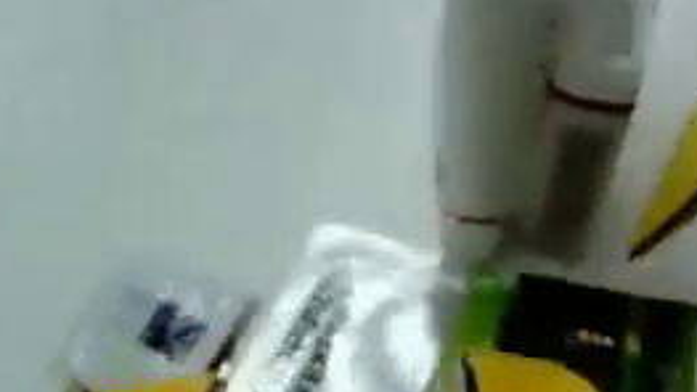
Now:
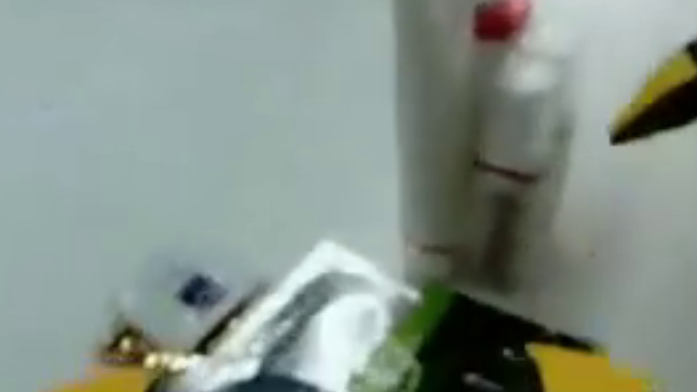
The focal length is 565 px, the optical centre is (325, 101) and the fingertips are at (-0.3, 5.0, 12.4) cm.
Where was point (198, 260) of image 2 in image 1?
[162, 281]
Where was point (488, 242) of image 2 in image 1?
[549, 200]
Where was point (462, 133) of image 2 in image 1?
[532, 51]
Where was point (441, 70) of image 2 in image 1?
out of view
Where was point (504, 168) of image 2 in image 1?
[585, 97]
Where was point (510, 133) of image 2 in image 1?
[593, 49]
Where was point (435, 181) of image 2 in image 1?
[489, 123]
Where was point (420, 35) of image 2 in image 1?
out of view
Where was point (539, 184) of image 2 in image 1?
[628, 117]
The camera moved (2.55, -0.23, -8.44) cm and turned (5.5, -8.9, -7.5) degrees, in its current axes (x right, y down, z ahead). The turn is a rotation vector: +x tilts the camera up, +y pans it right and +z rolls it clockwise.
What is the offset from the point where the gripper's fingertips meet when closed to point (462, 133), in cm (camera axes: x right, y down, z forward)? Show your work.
In image 1: (532, 51)
Lens distortion: small
Without the rotation = (532, 51) rotated by (-5.5, 8.9, 7.5) degrees = (639, 139)
Parallax in x = 639 − 462 = 177 px
Pixels from centre = 639 − 325 = 314 px
Depth = (focal length × move right − pixels from centre × move ahead) ÷ parallax = (565 × 2.55 − 314 × (-8.44)) ÷ 177 = (1440.75 − (-2650.16)) ÷ 177 = 4090.91 ÷ 177 = 23.1 cm
Right of the camera = (x − centre x) × depth ÷ focal length = (462 − 325) × 23.1 ÷ 565 = 5.6 cm
Down from the camera = (y − centre y) × depth ÷ focal length = (133 − 101) × 23.1 ÷ 565 = 1.3 cm
Offset = (right, down, depth) − fingertips = (5.6, 1.3, 23.1) − (-0.3, 5.0, 12.4) = (5.9, -3.7, 10.7) cm
Between the fingers? no
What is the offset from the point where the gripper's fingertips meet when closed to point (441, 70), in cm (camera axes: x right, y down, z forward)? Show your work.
In image 1: out of view, so can't triangulate
Depth ≈ 20.2 cm
Right of the camera = (x − centre x) × depth ÷ focal length = (441 − 325) × 20.2 ÷ 565 = 4.1 cm
Down from the camera = (y − centre y) × depth ÷ focal length = (70 − 101) × 20.2 ÷ 565 = -1.1 cm
Offset = (right, down, depth) − fingertips = (4.1, -1.1, 20.2) − (-0.3, 5.0, 12.4) = (4.4, -6.1, 7.8) cm
Between the fingers? no
